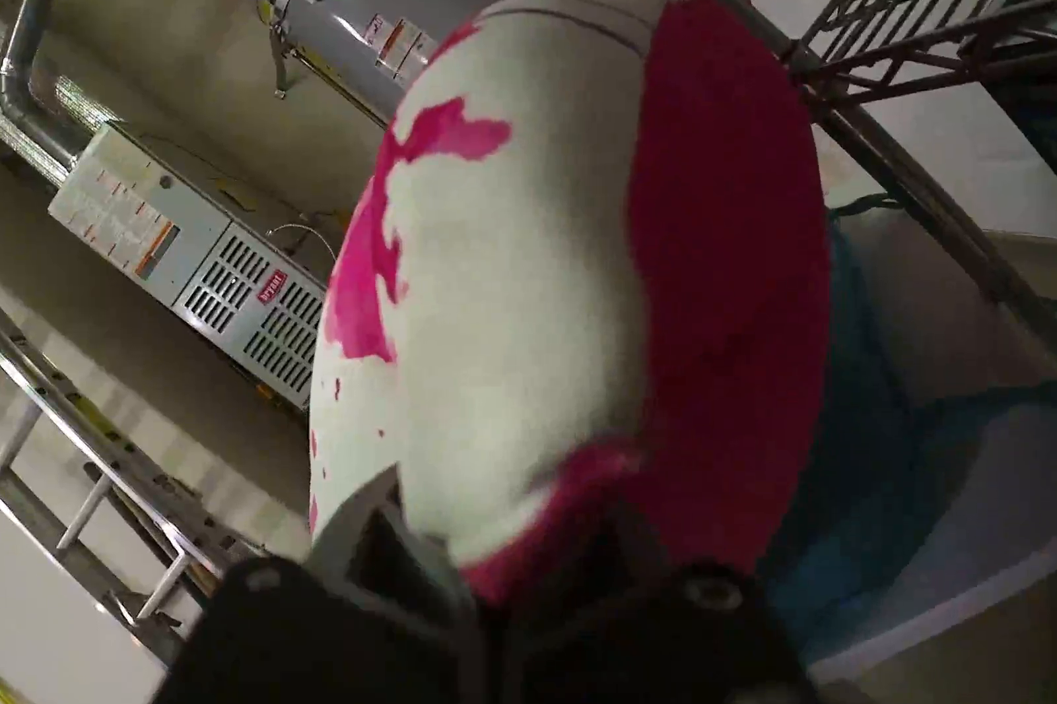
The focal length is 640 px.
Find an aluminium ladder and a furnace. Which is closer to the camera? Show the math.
Aluminium ladder: at (11, 445), depth ≈ 170.2 cm
Furnace: at (195, 268), depth ≈ 190.0 cm
Compare the depths: 170.2 < 190.0
Closer: aluminium ladder
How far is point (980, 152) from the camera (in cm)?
119.8
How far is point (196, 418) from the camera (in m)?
2.03
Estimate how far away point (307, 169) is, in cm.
258.8
